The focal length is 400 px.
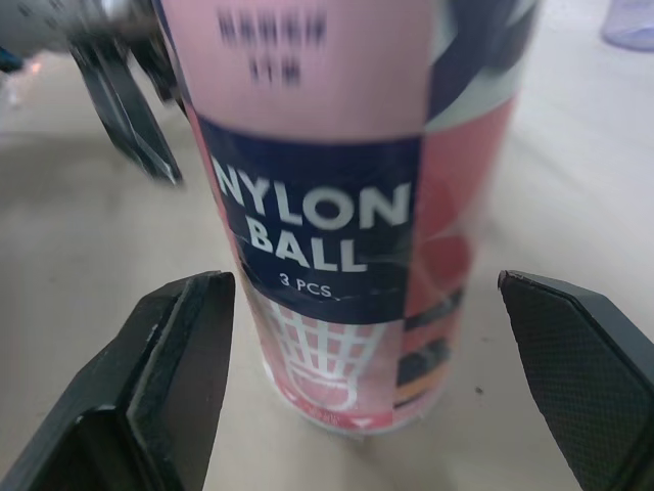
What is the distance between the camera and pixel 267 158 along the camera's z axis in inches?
2.41

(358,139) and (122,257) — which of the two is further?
(122,257)

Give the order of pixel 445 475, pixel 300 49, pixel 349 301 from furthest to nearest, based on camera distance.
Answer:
pixel 445 475
pixel 349 301
pixel 300 49

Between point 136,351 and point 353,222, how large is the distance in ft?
0.129

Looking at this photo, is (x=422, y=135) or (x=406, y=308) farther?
(x=406, y=308)

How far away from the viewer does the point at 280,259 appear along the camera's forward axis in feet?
0.242

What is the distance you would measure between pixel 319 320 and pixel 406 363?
26 millimetres

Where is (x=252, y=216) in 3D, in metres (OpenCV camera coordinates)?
(-0.013, -0.005, 0.070)

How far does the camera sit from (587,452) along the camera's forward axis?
67 millimetres

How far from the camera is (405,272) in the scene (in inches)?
2.83

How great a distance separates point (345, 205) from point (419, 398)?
70 mm

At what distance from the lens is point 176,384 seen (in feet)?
0.203

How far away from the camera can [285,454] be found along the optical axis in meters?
0.112

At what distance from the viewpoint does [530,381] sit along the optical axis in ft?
0.279

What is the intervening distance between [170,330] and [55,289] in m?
0.128

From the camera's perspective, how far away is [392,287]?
0.242 feet

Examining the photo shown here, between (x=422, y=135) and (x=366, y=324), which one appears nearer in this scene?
(x=422, y=135)

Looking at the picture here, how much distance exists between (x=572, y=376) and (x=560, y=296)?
0.015 metres

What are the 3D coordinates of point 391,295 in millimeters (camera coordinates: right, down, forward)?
(12, 9, 75)

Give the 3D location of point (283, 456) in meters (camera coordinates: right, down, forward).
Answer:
(-0.012, 0.059, 0.111)

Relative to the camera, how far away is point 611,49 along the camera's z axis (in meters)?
0.347

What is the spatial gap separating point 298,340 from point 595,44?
420 mm

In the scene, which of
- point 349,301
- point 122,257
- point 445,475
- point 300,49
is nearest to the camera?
point 300,49
